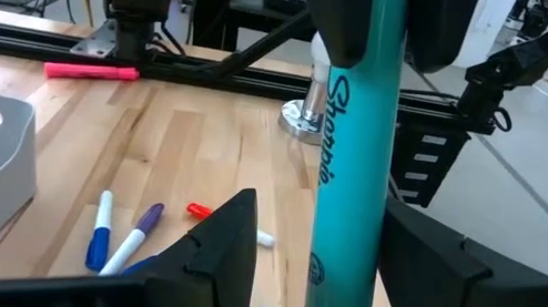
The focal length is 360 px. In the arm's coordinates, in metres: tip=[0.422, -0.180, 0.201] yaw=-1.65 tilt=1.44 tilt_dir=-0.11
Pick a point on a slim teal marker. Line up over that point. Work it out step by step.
Slim teal marker: pixel (353, 131)
Going straight down, the gripper lands at: (317, 206)
Gap right in the image ≈ -0.003 m
Gap up in the image ≈ -0.012 m, after correcting for the viewing angle (in raw pixels, the point is above the landing spot)
Image right, in the arm's axes = (cos(yaw), sin(yaw)) = (cos(-1.65), sin(-1.65)) = (-0.079, -0.997)
Image up, in the arm's axes = (-sin(yaw), cos(yaw)) = (0.997, -0.079)
Move = gap right × image right + gap up × image up = -0.003 × (-0.079, -0.997) + (-0.012) × (0.997, -0.079) = (-0.012, 0.004) m
Target = tip + move = (0.422, -0.180) + (-0.012, 0.004) = (0.410, -0.176) m
Distance to move = √((-0.012)² + 0.004²) = 0.013 m
Lined up to begin with (within 0.02 m)? 0.013 < 0.02, so yes
